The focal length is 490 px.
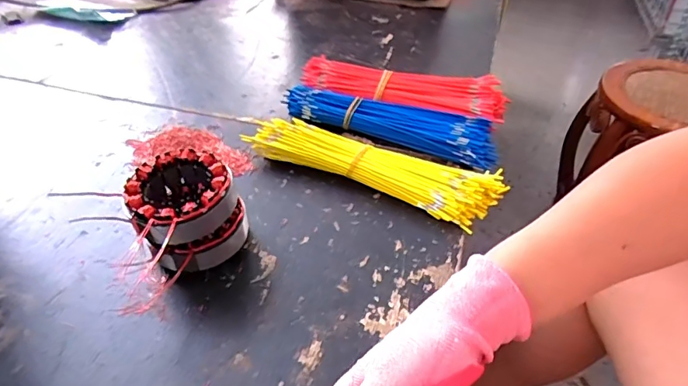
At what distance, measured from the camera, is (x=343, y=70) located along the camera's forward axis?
62.7cm

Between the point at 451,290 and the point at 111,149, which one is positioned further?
the point at 111,149

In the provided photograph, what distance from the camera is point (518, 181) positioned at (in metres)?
1.357

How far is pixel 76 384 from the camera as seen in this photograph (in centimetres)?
35.3

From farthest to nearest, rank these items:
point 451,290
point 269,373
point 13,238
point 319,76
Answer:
point 319,76, point 13,238, point 269,373, point 451,290

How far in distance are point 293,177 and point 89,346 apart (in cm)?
24.4

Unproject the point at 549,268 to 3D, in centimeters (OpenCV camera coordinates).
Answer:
(11.3, 4.1, 26.7)

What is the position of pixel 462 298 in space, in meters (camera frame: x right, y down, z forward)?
(0.062, 0.055, 0.256)

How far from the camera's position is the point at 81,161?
0.542 m

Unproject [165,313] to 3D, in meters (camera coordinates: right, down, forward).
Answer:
(-0.145, 0.098, 0.393)

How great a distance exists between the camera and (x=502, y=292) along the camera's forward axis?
10.06 inches

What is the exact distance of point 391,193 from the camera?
48.7 cm

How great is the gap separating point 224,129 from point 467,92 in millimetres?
297

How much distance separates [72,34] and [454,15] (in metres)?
0.639

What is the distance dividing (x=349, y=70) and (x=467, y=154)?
19.9cm

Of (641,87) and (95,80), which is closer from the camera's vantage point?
(95,80)

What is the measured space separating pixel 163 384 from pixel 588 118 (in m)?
1.016

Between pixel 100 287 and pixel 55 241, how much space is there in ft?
0.279

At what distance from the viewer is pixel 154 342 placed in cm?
37.6

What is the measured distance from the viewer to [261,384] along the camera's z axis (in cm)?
34.9

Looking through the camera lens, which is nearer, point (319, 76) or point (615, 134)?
point (319, 76)

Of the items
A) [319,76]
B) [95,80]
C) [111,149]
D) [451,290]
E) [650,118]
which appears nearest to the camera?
[451,290]

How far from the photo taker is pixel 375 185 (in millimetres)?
497
